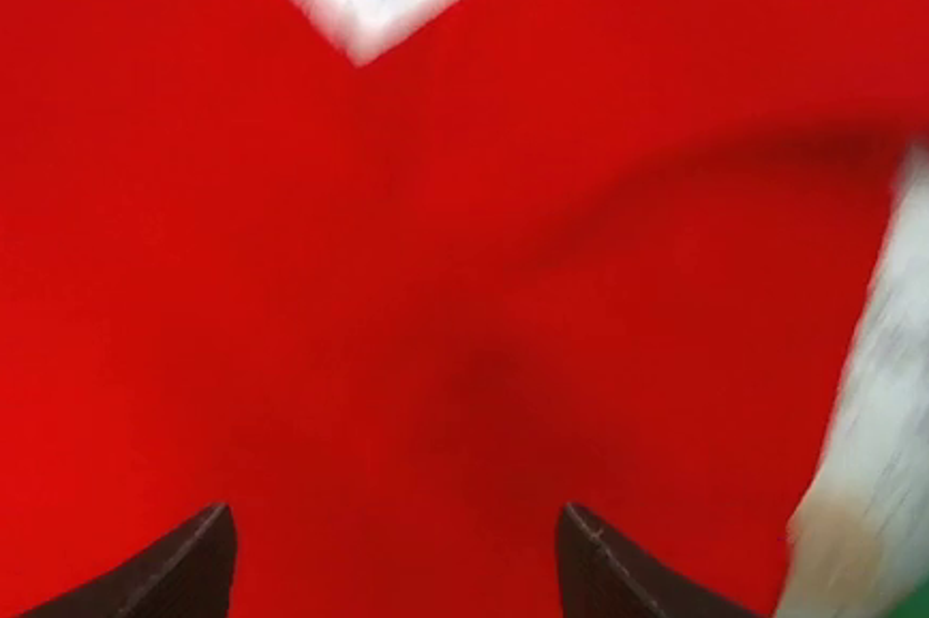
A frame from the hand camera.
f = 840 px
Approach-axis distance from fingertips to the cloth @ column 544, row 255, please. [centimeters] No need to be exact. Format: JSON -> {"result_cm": 12}
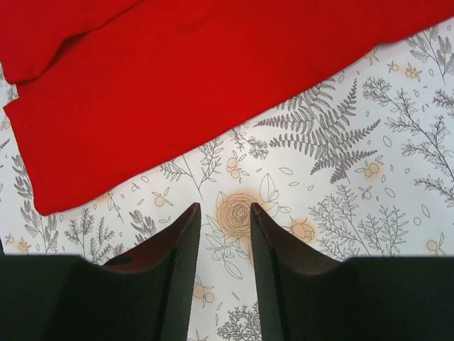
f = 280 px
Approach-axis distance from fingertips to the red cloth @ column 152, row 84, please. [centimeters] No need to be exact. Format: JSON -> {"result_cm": 16}
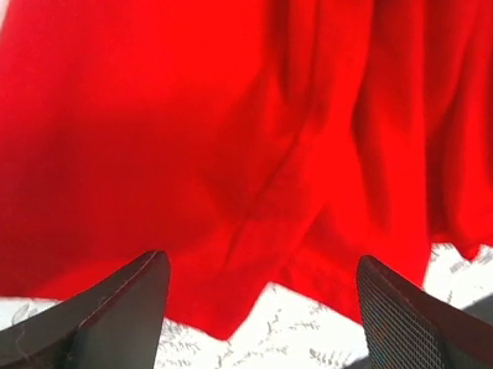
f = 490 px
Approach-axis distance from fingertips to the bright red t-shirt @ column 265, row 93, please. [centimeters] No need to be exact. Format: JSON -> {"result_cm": 4}
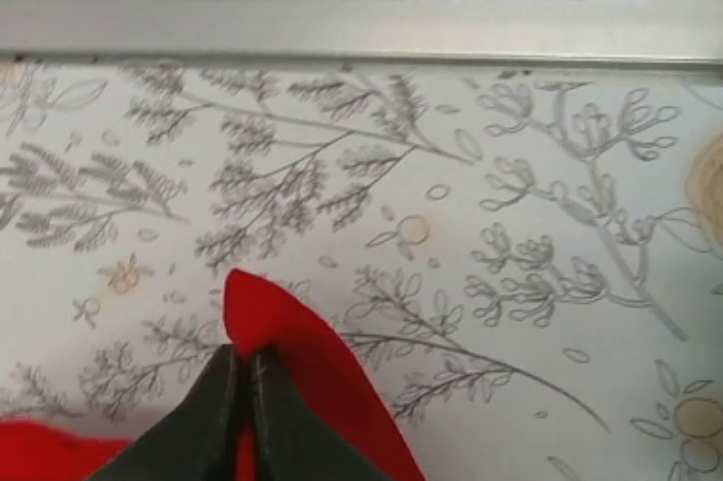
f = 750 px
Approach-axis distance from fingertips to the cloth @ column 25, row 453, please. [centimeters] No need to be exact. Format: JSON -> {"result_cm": 3}
